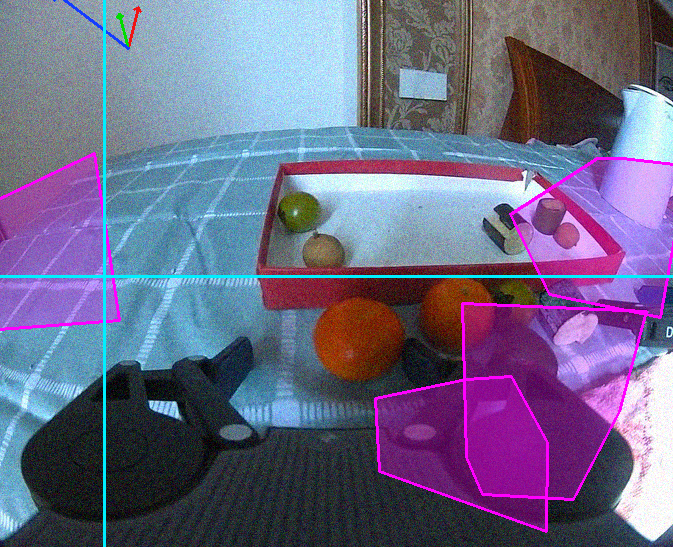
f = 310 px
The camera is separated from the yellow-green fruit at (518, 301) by 158 millimeters.
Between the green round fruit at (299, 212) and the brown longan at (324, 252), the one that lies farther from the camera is the green round fruit.
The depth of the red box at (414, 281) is 181 millimeters.
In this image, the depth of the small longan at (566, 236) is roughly 240 millimeters.
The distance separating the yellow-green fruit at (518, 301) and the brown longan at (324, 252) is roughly 126 millimeters.
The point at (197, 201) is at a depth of 332 millimeters.
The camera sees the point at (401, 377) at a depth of 156 millimeters.
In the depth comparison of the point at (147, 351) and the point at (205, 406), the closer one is the point at (205, 406).
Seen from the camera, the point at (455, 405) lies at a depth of 70 millimeters.
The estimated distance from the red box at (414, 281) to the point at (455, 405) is 115 millimeters.
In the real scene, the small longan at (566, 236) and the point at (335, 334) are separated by 256 millimeters, point to point.
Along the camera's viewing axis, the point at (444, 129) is 901 millimeters out.
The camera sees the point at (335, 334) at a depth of 143 millimeters.
